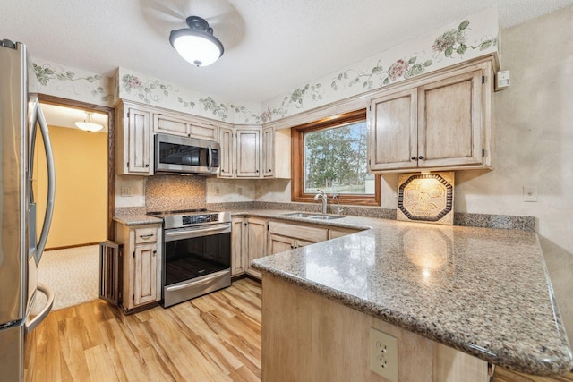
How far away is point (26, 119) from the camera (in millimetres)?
899

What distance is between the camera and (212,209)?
3.37m

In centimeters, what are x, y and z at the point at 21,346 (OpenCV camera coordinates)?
(-97, 57, 89)

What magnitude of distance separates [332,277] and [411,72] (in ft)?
6.23

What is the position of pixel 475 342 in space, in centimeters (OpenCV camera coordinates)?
(37, 29, 47)

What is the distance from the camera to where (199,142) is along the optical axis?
2965 mm

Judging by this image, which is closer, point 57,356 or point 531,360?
point 531,360

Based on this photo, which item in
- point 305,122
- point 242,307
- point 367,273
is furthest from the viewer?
point 305,122

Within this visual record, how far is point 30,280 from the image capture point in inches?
37.6

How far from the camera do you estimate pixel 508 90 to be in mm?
1768

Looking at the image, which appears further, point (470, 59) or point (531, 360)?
point (470, 59)

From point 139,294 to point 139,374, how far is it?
89cm

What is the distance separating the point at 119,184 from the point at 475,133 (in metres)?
3.31

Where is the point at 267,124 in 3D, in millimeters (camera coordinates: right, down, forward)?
(-266, -916, 3355)

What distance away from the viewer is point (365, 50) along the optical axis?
7.02 feet

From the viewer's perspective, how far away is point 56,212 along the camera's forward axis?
4539mm

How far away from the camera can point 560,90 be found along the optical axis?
5.28 ft

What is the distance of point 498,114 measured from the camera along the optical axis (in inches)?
71.3

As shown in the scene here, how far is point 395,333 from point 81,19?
2612mm

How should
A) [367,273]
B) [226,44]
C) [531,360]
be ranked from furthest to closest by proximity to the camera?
[226,44] → [367,273] → [531,360]

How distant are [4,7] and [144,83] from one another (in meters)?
1.05

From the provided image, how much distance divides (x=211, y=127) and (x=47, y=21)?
5.36 feet

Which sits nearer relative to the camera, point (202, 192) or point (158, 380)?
point (158, 380)
